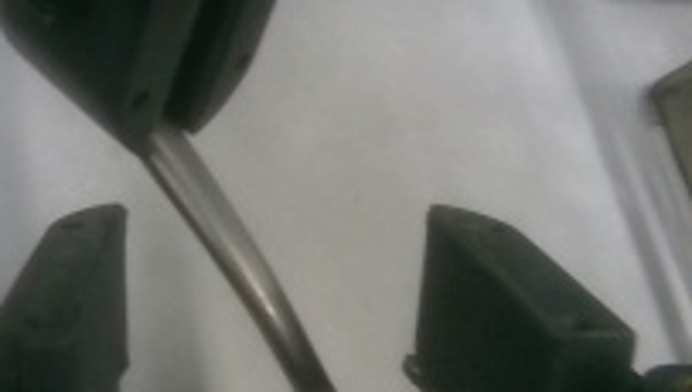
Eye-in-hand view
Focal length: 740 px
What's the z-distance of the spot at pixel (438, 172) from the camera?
Depth: 18.9 cm.
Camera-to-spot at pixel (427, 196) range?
Somewhere near 18.4 cm.
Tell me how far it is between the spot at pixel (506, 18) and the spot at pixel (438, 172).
approx 6.0 cm
